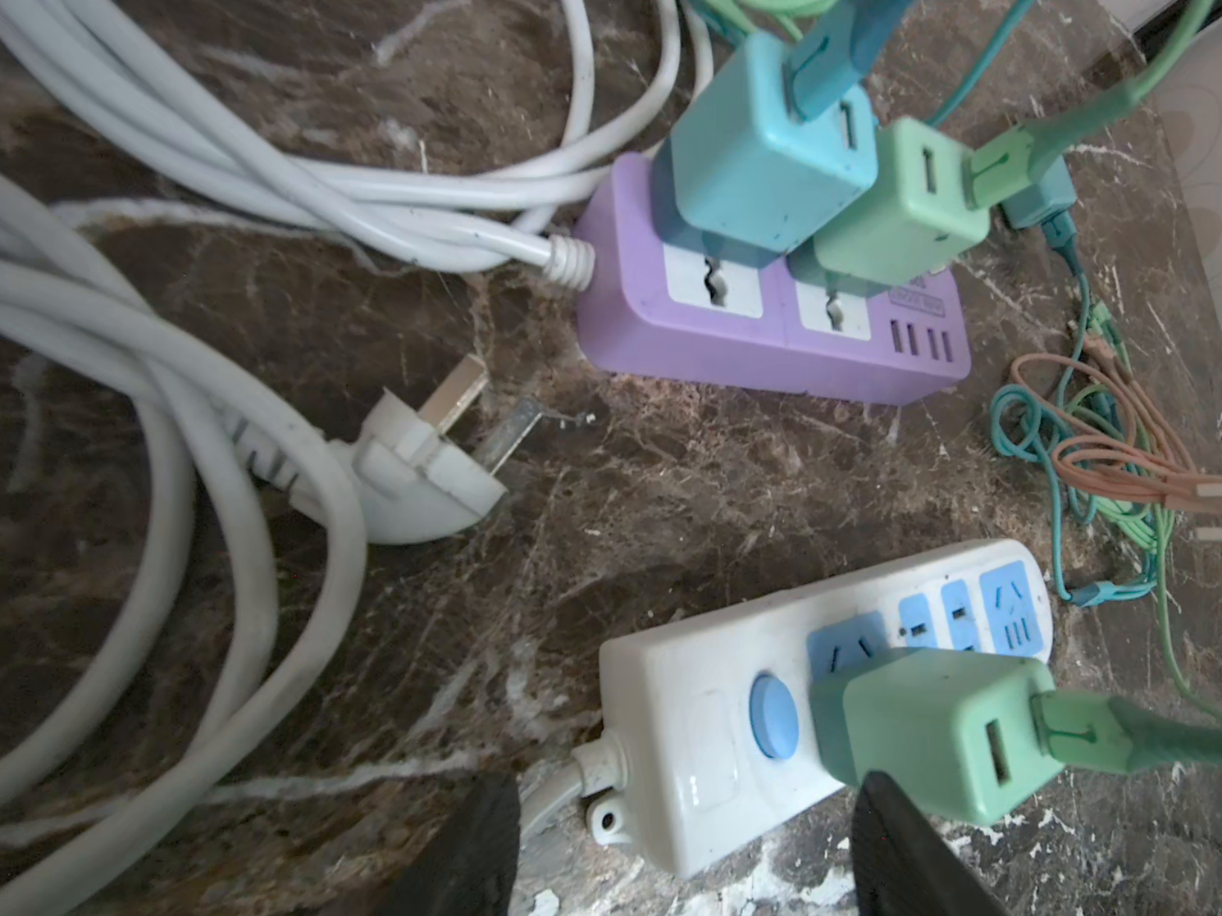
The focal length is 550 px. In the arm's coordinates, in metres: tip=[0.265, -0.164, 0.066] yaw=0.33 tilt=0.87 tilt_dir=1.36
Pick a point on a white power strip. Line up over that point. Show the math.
White power strip: pixel (704, 790)
Spot straight below the gripper: (577, 763)
Offset right in the image: about 0.025 m
Offset up in the image: about -0.007 m
Image right, in the arm's axes = (cos(yaw), sin(yaw)) = (cos(0.33), sin(0.33)) = (0.946, 0.324)
Image up, in the arm's axes = (-sin(yaw), cos(yaw)) = (-0.324, 0.946)
Move = offset right * image right + offset up * image up = 0.025 * (0.946, 0.324) + (-0.007) * (-0.324, 0.946) = (0.026, 0.001) m
Target = tip + move = (0.265, -0.164) + (0.026, 0.001) = (0.291, -0.163) m
Distance to move = sqrt(0.026^2 + 0.001^2) = 0.026 m
Lined up before the move (within 0.02 m)? 0.026 >= 0.02, so no
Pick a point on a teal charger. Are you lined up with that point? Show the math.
Teal charger: pixel (769, 172)
Spot straight below the gripper: (577, 763)
Offset right in the image: about 0.019 m
Offset up in the image: about 0.123 m
Image right, in the arm's axes = (cos(yaw), sin(yaw)) = (cos(0.33), sin(0.33)) = (0.946, 0.324)
Image up, in the arm's axes = (-sin(yaw), cos(yaw)) = (-0.324, 0.946)
Move = offset right * image right + offset up * image up = 0.019 * (0.946, 0.324) + 0.123 * (-0.324, 0.946) = (-0.022, 0.123) m
Target = tip + move = (0.265, -0.164) + (-0.022, 0.123) = (0.243, -0.041) m
Distance to move = sqrt((-0.022)^2 + 0.123^2) = 0.125 m
Lined up (within 0.02 m)? 0.125 >= 0.02, so no
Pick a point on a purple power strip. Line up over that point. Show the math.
Purple power strip: pixel (644, 333)
Spot straight below the gripper: (577, 763)
Offset right in the image: about 0.010 m
Offset up in the image: about 0.102 m
Image right, in the arm's axes = (cos(yaw), sin(yaw)) = (cos(0.33), sin(0.33)) = (0.946, 0.324)
Image up, in the arm's axes = (-sin(yaw), cos(yaw)) = (-0.324, 0.946)
Move = offset right * image right + offset up * image up = 0.010 * (0.946, 0.324) + 0.102 * (-0.324, 0.946) = (-0.024, 0.100) m
Target = tip + move = (0.265, -0.164) + (-0.024, 0.100) = (0.241, -0.064) m
Distance to move = sqrt((-0.024)^2 + 0.100^2) = 0.103 m
Lined up before the move (within 0.02 m)? 0.103 >= 0.02, so no
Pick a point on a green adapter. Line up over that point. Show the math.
Green adapter: pixel (912, 223)
Spot straight below the gripper: (577, 763)
Offset right in the image: about 0.066 m
Offset up in the image: about 0.127 m
Image right, in the arm's axes = (cos(yaw), sin(yaw)) = (cos(0.33), sin(0.33)) = (0.946, 0.324)
Image up, in the arm's axes = (-sin(yaw), cos(yaw)) = (-0.324, 0.946)
Move = offset right * image right + offset up * image up = 0.066 * (0.946, 0.324) + 0.127 * (-0.324, 0.946) = (0.021, 0.142) m
Target = tip + move = (0.265, -0.164) + (0.021, 0.142) = (0.286, -0.022) m
Distance to move = sqrt(0.021^2 + 0.142^2) = 0.144 m
Lined up before the move (within 0.02 m)? 0.144 >= 0.02, so no
